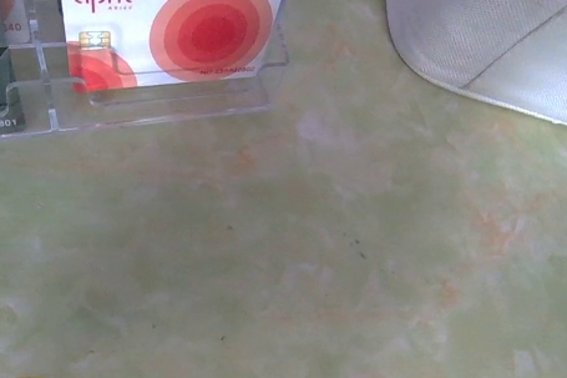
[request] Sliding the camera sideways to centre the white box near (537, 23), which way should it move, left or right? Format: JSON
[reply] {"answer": "right"}
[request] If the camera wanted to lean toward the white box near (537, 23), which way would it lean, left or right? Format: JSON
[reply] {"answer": "right"}
